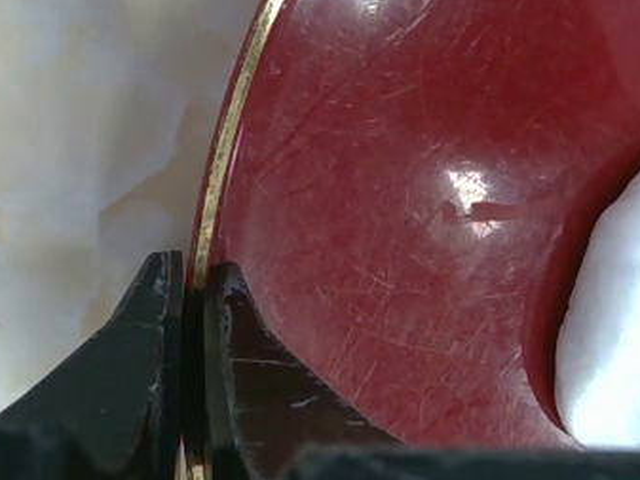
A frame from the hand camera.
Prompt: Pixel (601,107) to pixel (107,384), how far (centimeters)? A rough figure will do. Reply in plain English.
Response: About 12cm, straight-line.

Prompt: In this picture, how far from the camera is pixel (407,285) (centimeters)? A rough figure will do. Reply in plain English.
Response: It's about 17cm away.

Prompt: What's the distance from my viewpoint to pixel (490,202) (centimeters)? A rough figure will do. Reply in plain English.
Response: Looks like 17cm.

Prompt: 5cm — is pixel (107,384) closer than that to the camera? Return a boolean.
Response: False

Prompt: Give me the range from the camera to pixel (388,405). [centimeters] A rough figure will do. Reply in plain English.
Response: About 17cm.

